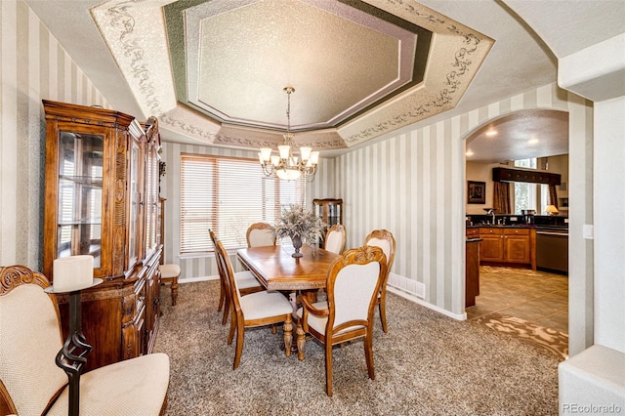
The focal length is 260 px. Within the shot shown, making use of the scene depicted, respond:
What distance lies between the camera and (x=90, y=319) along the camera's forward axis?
1566mm

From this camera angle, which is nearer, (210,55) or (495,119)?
(210,55)

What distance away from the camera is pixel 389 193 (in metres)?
4.21

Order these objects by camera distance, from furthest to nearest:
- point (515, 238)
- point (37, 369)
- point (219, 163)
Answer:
point (515, 238)
point (219, 163)
point (37, 369)

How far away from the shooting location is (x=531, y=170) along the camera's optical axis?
764 centimetres

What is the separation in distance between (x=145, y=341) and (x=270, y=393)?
111 centimetres

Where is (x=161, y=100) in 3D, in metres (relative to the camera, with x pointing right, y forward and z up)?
(-1.71, 2.91, 1.22)

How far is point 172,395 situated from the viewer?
1.79 m

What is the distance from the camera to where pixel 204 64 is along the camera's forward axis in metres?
2.46

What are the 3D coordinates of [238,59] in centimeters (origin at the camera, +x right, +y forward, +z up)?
(-68, 237, 137)

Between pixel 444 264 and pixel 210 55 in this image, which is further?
pixel 444 264

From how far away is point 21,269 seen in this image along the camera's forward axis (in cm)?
111

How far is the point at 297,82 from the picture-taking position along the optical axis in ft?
9.22

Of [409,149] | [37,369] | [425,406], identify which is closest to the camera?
[37,369]

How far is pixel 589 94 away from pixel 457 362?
6.84ft

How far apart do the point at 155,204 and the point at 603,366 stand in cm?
354

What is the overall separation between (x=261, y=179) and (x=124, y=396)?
429 centimetres

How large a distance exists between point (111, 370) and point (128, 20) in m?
2.09

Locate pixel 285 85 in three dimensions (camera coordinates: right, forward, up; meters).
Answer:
(-0.30, 2.89, 1.38)

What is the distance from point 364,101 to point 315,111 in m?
0.73

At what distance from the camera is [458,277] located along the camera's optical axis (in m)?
3.09

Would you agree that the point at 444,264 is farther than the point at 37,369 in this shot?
Yes

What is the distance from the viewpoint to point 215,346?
7.98ft
